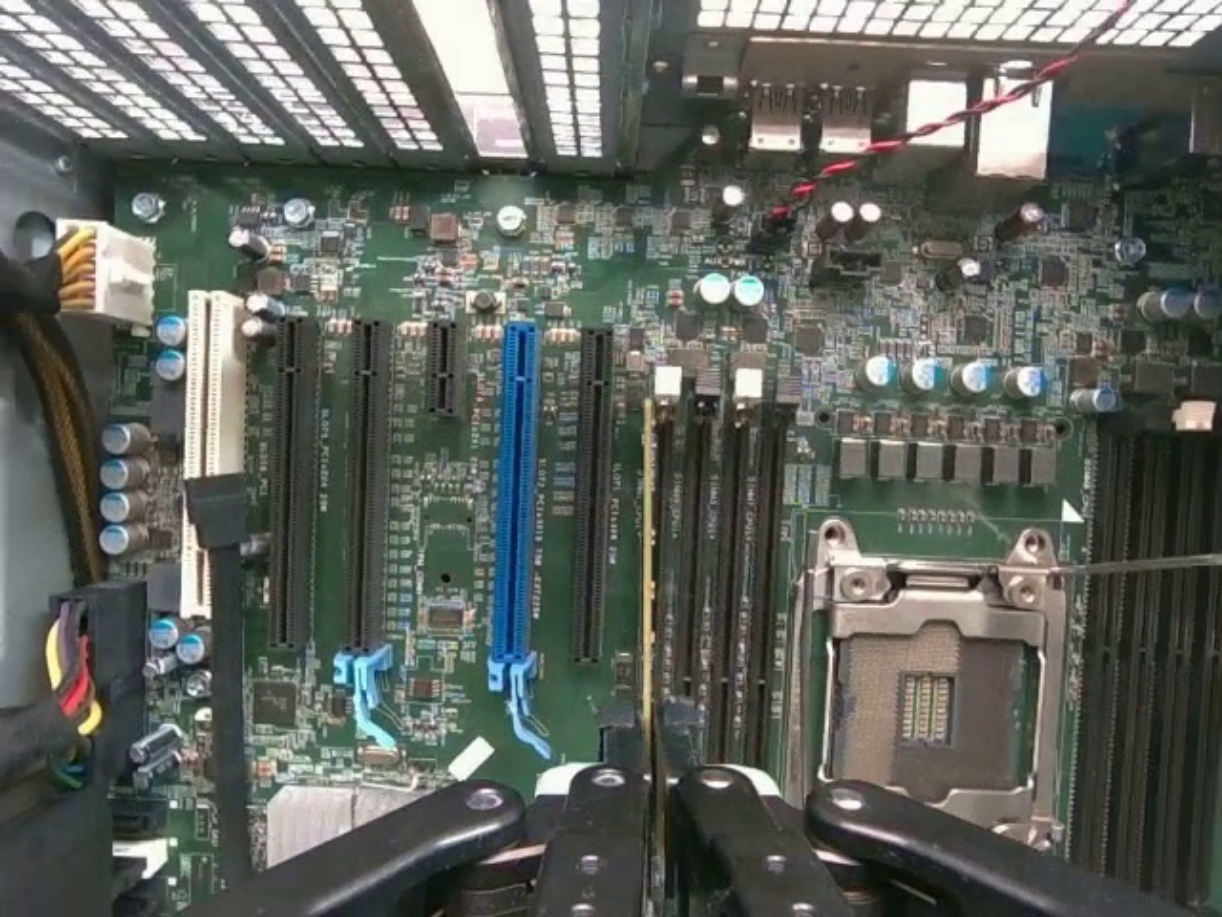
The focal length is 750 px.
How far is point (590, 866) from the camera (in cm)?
8.0
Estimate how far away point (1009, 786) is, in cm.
20.8
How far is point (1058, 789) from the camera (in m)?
0.21
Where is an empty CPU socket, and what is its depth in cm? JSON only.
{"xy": [927, 698], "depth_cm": 20.8}
